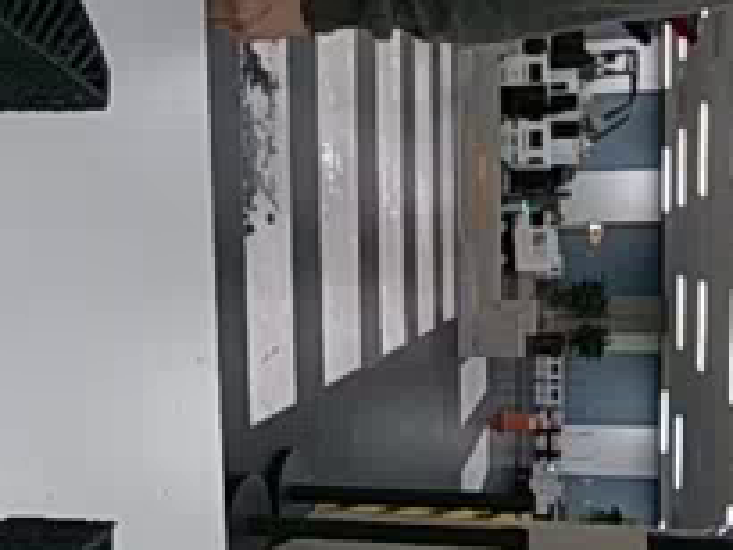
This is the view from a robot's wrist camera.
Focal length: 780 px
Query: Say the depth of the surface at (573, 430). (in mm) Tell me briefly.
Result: Along the camera's viewing axis, the surface at (573, 430) is 10167 mm out.
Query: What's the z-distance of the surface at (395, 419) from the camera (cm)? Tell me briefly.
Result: The surface at (395, 419) has a depth from the camera of 435.8 cm.
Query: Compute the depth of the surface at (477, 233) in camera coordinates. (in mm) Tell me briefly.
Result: The z-distance from the camera to the surface at (477, 233) is 7166 mm.
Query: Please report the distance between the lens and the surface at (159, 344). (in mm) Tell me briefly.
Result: The surface at (159, 344) appears at a camera distance of 551 mm.
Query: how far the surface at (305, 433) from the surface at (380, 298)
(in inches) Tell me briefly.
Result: The surface at (380, 298) lies at a distance from the surface at (305, 433) of about 48.4 in.
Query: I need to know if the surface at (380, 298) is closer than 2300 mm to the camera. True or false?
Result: False
